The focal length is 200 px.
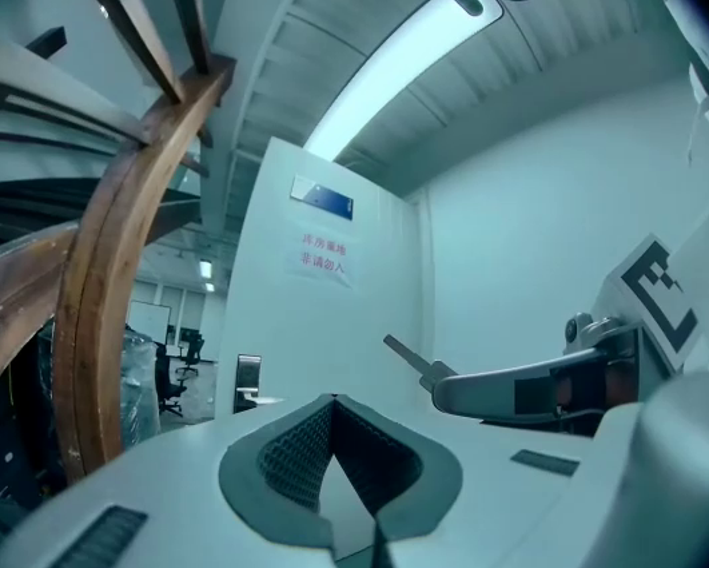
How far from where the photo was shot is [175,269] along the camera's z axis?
2.88m

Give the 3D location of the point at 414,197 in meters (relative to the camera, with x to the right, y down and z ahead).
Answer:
(0.358, -0.512, 1.143)

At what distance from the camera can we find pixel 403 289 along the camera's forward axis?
91.5 cm

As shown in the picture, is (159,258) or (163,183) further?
(159,258)

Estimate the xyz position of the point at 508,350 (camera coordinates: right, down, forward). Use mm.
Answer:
(579, 238, 647)

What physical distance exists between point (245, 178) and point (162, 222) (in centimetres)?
98.9

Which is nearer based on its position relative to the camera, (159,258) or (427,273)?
(427,273)

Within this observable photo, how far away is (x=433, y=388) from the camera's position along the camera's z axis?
0.399 feet

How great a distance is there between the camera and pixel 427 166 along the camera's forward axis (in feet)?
3.66

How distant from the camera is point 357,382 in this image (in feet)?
2.29

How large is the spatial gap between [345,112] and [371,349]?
1.06 meters

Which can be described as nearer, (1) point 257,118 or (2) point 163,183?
(2) point 163,183

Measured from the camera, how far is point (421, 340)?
3.038ft

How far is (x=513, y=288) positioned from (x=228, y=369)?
1.01 meters

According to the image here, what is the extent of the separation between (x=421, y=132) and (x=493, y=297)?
1111 mm

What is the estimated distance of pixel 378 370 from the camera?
0.76m

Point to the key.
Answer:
(406,352)

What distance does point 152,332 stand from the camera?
259.8 centimetres
